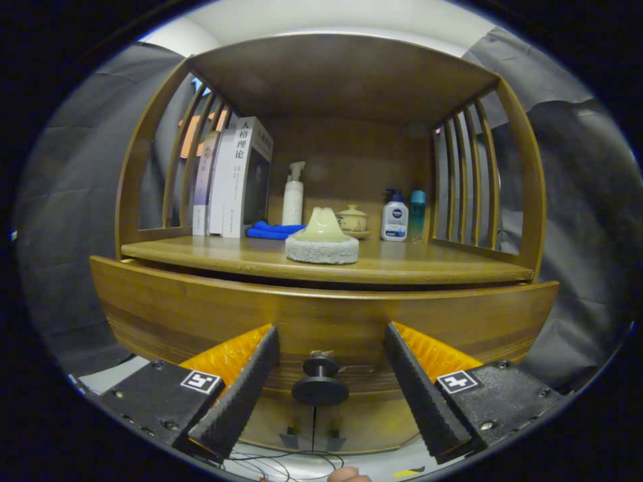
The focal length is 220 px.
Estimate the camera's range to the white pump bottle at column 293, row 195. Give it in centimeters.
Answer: 47.8cm
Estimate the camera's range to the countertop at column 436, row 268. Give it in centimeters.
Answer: 18.5cm
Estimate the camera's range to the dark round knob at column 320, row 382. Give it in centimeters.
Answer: 10.0cm
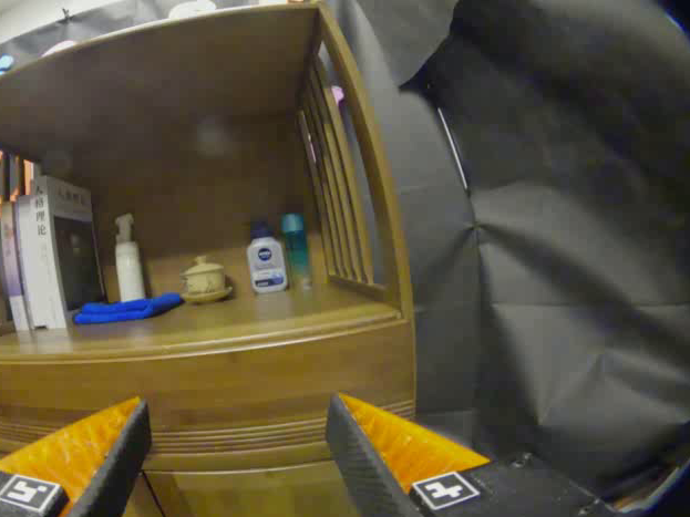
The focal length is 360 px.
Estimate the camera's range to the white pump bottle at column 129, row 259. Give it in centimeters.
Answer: 53.7cm
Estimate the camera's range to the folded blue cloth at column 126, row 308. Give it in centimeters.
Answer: 44.3cm
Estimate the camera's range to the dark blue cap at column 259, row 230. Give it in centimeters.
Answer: 60.1cm
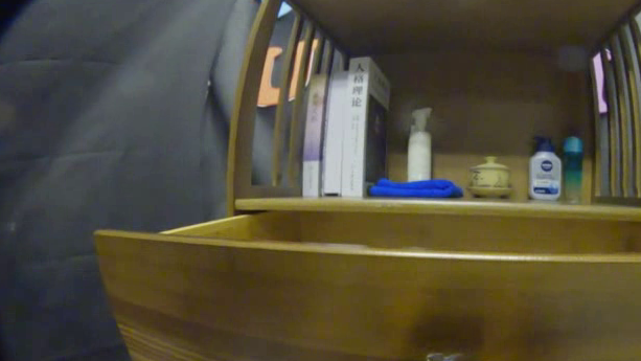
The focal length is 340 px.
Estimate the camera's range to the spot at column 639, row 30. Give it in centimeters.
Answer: 29.1cm
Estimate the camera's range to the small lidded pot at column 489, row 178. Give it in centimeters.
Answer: 53.0cm
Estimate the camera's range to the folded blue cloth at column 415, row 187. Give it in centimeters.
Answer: 52.0cm
